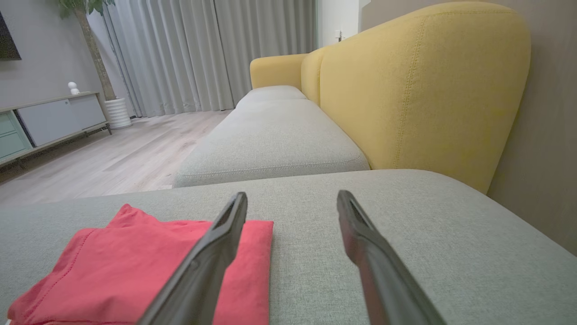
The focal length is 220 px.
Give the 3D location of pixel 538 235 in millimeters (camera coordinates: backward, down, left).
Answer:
(-270, 70, -321)

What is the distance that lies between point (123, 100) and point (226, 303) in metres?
3.514

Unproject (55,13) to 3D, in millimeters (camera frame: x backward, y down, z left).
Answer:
(-2250, -1850, 2575)

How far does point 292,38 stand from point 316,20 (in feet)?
1.282

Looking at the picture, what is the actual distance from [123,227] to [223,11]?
12.004 ft

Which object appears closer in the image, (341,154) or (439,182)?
(439,182)

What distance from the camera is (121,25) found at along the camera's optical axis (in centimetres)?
297.4

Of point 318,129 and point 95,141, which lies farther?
point 95,141

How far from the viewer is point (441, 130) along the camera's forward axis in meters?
0.501

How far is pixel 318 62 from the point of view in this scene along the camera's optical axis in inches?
58.34

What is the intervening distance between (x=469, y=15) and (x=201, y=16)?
11.603ft

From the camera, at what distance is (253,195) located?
37.0cm

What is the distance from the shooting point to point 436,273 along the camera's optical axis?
0.706ft

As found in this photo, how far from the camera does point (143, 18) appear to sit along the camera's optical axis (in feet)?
9.700

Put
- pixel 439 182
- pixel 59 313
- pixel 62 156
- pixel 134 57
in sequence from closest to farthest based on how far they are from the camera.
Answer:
pixel 59 313 → pixel 439 182 → pixel 62 156 → pixel 134 57

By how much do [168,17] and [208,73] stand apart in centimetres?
84.7

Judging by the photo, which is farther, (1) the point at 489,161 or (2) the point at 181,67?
(2) the point at 181,67

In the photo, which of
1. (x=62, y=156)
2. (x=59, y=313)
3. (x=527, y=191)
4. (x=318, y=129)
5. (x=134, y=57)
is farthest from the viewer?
(x=134, y=57)

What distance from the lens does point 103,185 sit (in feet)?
4.416

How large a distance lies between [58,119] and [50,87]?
0.641 meters

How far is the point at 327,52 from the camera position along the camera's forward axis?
4.284ft

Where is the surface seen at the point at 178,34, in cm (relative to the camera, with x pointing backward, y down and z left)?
(-306.3, -205.1, 155.4)

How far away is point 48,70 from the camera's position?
7.128ft
